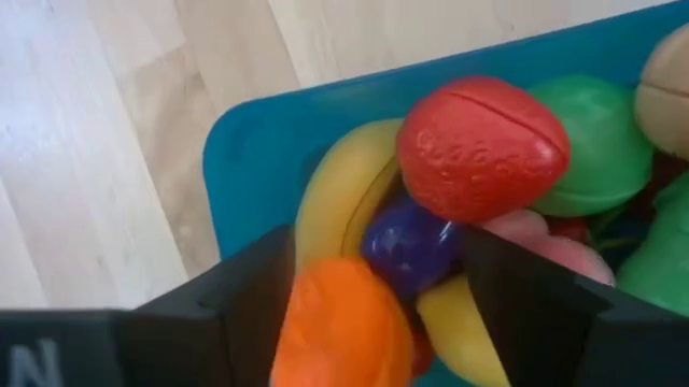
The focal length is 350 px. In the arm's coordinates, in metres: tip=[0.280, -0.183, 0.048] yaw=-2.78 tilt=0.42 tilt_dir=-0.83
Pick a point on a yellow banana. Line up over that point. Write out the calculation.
Yellow banana: at (335, 204)
Going straight down, the gripper lands at: (377, 250)
Offset right in the image ≈ -0.012 m
Offset up in the image ≈ 0.014 m
Image right, in the arm's axes = (cos(yaw), sin(yaw)) = (cos(-2.78), sin(-2.78)) = (-0.935, -0.354)
Image up, in the arm's axes = (-sin(yaw), cos(yaw)) = (0.354, -0.935)
Move = offset right × image right + offset up × image up = -0.012 × (-0.935, -0.354) + 0.014 × (0.354, -0.935) = (0.016, -0.009) m
Goal = tip + move = (0.280, -0.183) + (0.016, -0.009) = (0.296, -0.192) m
Length of the move = √(0.016² + (-0.009)²) = 0.018 m
Lined up to begin with (within 0.02 m)? 0.018 < 0.02, so yes
